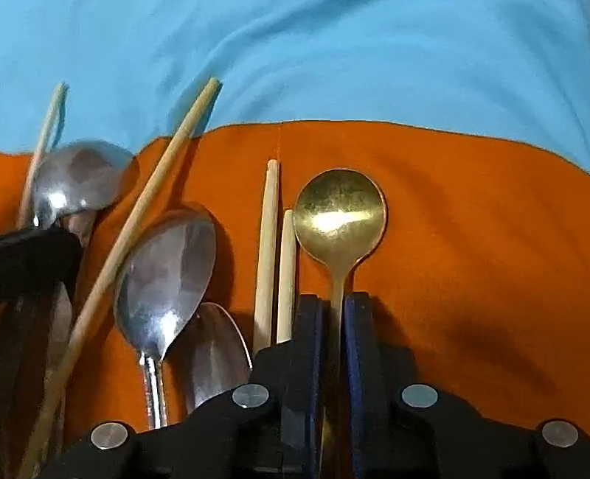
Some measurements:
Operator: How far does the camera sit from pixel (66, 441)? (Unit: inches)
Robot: 5.1
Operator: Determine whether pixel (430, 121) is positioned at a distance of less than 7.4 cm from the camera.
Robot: No.
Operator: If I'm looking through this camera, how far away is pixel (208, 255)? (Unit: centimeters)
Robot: 13.5
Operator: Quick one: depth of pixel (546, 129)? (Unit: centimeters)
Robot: 13.4
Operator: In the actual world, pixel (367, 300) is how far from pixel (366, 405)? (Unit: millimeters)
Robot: 39
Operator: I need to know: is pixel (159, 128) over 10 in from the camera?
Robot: No.
